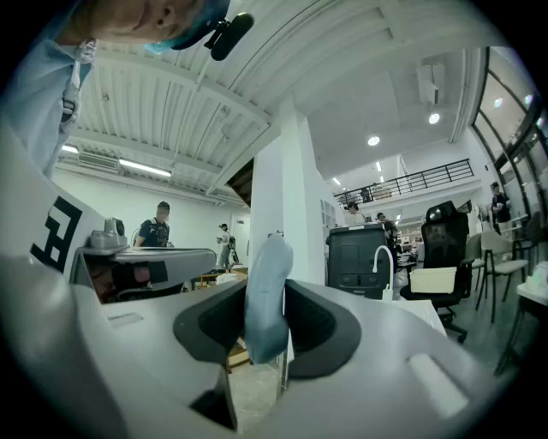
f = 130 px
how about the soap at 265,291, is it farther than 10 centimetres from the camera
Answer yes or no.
No
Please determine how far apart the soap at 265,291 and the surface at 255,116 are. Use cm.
186
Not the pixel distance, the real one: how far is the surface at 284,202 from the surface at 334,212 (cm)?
243
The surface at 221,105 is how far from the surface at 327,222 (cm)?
271
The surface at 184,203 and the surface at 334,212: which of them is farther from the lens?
surface at 184,203
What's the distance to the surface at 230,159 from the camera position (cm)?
225
